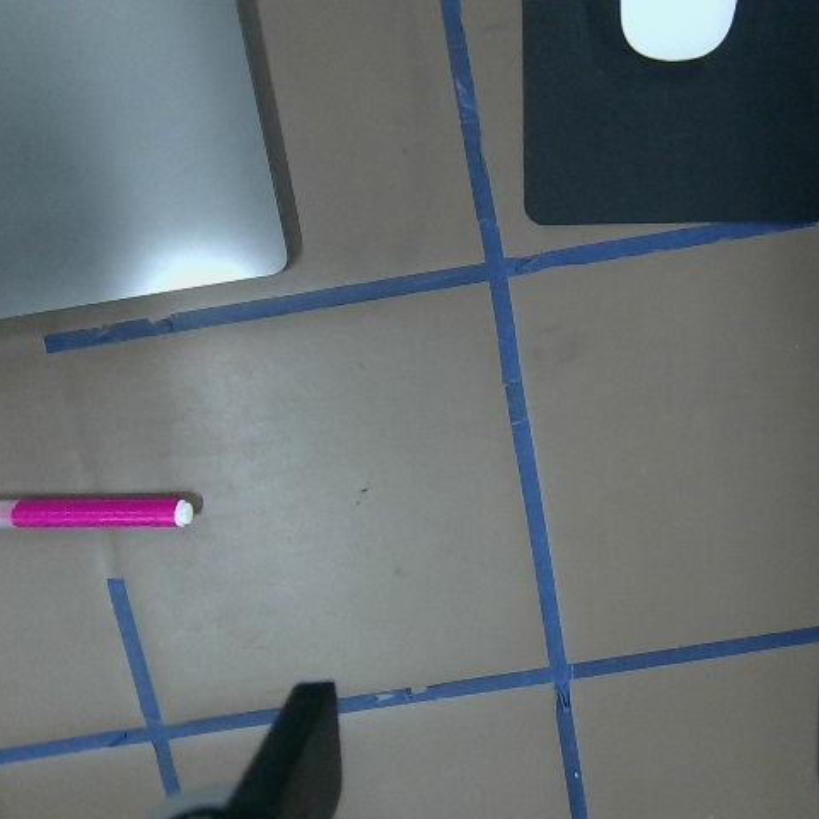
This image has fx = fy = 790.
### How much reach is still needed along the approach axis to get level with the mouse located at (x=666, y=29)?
25.7 cm from the fingertips.

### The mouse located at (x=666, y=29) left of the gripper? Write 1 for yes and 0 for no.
0

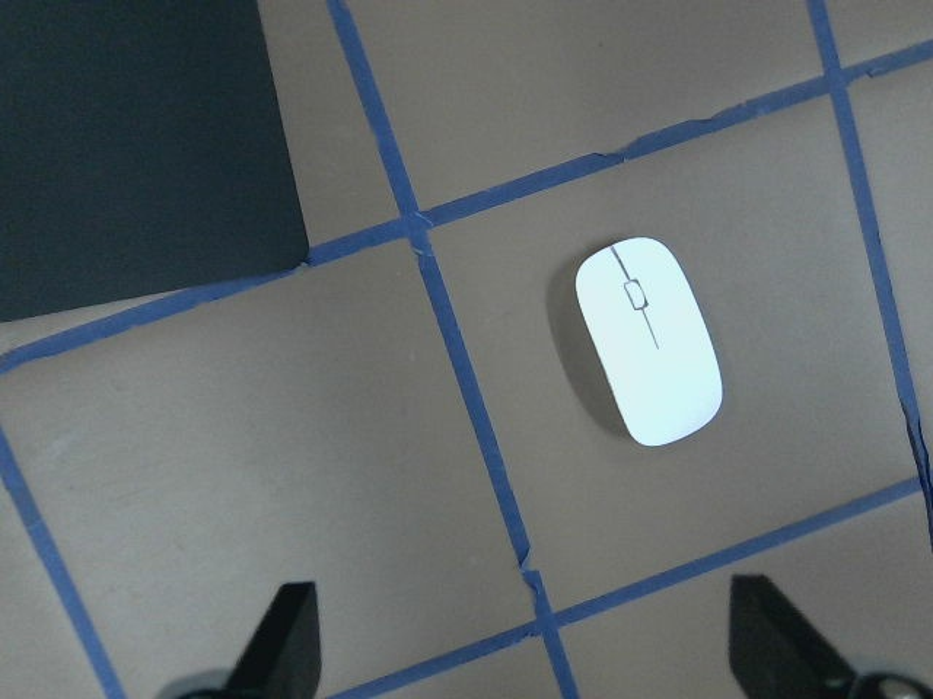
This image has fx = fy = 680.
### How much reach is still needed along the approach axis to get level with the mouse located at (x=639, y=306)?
19.3 cm from the fingertips.

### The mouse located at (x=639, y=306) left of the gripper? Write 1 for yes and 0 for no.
0

